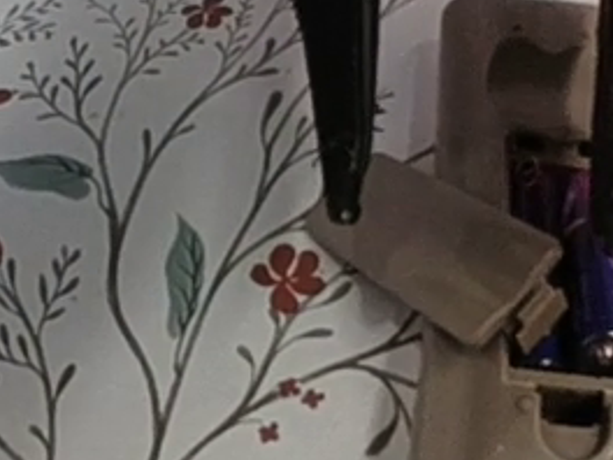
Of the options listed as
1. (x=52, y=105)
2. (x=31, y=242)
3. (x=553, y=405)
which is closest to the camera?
(x=553, y=405)

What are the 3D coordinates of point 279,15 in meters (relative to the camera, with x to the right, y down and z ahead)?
(-0.007, -0.058, 0.211)

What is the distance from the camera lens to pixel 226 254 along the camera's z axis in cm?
16.6

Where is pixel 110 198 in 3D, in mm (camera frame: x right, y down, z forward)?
(-44, -7, 174)

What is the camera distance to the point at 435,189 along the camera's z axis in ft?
0.489

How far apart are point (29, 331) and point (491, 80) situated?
0.356 ft

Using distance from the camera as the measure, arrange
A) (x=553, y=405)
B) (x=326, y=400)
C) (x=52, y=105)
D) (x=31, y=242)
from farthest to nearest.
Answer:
(x=52, y=105) > (x=31, y=242) > (x=326, y=400) > (x=553, y=405)

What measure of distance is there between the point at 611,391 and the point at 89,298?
102 mm

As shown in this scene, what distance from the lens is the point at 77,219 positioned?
6.72 inches

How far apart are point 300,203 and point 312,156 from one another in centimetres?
1.4

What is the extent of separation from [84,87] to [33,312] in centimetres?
6.6

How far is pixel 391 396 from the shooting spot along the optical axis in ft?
0.484

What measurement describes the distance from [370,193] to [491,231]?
0.089 feet

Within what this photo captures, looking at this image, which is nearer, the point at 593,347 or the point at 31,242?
the point at 593,347

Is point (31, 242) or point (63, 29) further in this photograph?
point (63, 29)

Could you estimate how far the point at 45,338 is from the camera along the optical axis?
0.504ft

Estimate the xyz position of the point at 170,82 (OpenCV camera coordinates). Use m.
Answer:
(-0.034, -0.037, 0.196)

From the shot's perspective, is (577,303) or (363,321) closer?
(577,303)

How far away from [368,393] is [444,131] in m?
0.054

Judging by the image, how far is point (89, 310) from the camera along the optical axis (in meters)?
0.158

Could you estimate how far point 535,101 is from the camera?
0.519 feet

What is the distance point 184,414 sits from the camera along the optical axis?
145mm

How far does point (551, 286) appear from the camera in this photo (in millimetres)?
130
